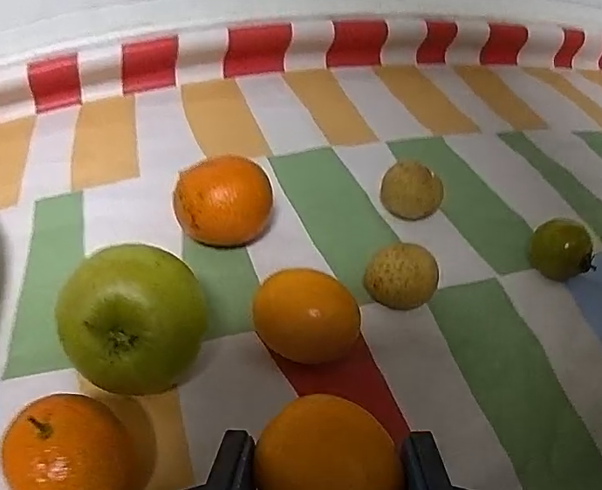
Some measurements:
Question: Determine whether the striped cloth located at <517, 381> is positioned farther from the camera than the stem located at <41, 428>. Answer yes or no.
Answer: Yes.

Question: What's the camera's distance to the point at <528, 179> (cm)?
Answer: Close to 28.7 cm.

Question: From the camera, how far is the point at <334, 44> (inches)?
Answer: 14.6 in.

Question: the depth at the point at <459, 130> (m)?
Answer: Approximately 0.323 m.

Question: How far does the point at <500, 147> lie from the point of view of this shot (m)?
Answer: It's roughly 0.312 m from the lens.

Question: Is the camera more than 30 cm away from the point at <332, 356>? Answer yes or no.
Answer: No.

